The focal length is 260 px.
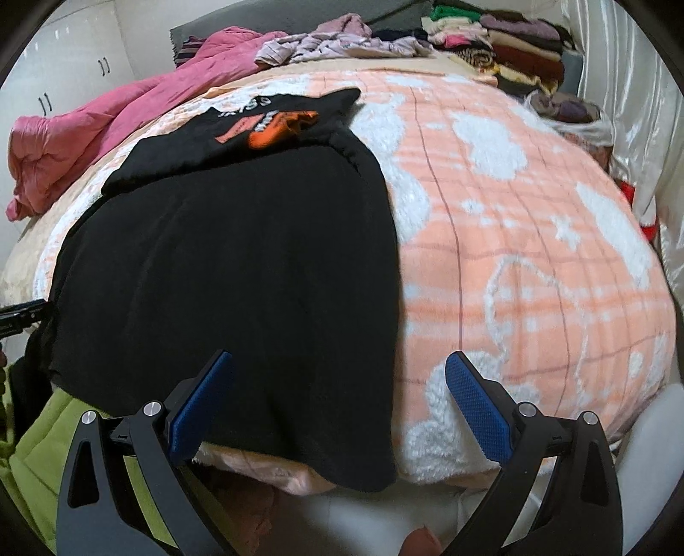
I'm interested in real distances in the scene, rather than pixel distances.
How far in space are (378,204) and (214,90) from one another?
71.3cm

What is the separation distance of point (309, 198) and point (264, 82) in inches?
21.53

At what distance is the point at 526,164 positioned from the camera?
0.211 m

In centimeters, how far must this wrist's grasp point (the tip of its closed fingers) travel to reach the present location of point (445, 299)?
6.2

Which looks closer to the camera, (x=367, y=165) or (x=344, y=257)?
(x=344, y=257)

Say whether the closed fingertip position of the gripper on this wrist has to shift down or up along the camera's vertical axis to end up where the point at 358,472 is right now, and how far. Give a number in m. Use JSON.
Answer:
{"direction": "down", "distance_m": 0.049}

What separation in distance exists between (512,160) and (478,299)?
0.634 ft

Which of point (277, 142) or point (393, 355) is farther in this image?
point (277, 142)

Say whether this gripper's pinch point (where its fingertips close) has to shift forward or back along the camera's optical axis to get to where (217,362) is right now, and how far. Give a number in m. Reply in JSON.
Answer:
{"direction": "back", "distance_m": 0.032}

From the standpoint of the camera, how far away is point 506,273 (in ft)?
0.442

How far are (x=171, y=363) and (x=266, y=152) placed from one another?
0.673 feet

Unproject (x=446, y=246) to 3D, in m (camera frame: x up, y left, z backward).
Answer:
(0.021, -0.064, -0.148)

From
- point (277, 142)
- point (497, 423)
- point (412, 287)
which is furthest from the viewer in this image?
point (277, 142)

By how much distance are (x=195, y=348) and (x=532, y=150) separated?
1.264 ft

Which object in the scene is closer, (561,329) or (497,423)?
(497,423)

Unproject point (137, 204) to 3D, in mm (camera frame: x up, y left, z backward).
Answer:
(86, 227, -221)

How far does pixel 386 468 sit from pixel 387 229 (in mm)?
125

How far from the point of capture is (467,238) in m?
0.151

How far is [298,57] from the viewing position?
76.4 cm

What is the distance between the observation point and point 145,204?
0.217 m

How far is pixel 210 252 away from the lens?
16.3 centimetres

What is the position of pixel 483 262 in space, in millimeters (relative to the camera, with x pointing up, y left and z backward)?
(11, -86, -141)

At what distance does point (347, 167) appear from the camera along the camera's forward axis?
7.78 inches

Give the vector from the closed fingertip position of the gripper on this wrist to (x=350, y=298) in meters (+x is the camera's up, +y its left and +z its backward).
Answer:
(0.028, -0.004, -0.002)

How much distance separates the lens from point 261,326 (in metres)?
0.131

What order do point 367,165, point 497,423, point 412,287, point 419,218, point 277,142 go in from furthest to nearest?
point 277,142 → point 367,165 → point 419,218 → point 412,287 → point 497,423

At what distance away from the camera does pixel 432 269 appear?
0.466ft
